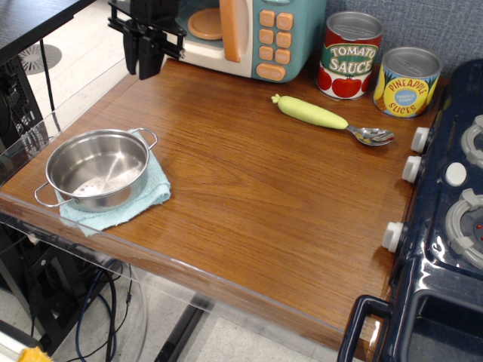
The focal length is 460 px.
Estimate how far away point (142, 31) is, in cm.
49.1
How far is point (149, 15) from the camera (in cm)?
46.0
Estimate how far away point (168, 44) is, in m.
0.476
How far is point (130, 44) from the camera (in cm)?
48.8
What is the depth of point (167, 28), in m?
0.463
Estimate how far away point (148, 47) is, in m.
0.476
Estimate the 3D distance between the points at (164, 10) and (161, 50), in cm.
4.1
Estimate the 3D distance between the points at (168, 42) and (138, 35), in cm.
3.6
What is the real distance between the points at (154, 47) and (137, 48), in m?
0.036
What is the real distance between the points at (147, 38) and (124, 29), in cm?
3.2
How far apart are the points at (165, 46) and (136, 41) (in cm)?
4.1
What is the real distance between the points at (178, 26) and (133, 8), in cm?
4.8
